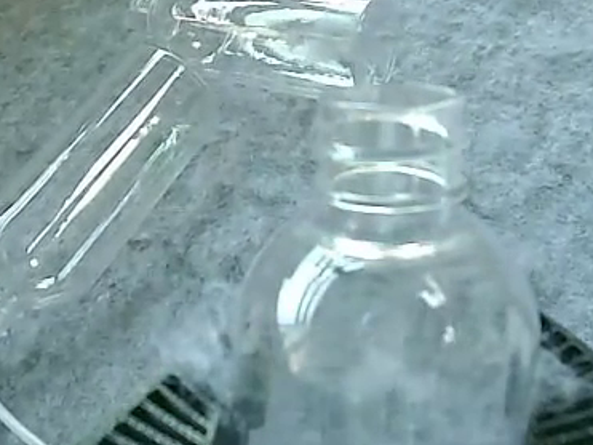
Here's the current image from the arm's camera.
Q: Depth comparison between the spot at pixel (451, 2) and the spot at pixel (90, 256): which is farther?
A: The spot at pixel (451, 2).
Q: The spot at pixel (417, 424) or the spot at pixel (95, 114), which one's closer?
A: The spot at pixel (417, 424).
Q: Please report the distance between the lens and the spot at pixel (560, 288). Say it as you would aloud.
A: Twenty-one centimetres.
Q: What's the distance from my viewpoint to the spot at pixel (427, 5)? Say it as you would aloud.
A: Thirty centimetres.
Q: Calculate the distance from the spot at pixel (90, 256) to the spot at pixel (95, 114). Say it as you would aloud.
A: Eight centimetres.
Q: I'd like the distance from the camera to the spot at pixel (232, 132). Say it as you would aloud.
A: Twenty-eight centimetres.
